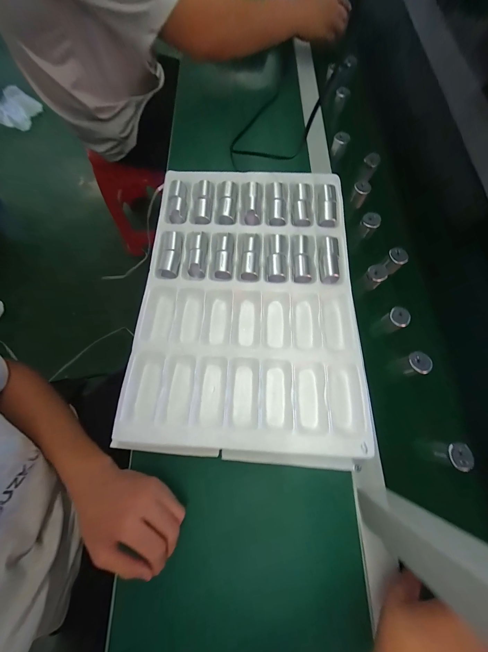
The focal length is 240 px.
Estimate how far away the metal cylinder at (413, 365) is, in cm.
36.3
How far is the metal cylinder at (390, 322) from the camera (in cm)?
39.7
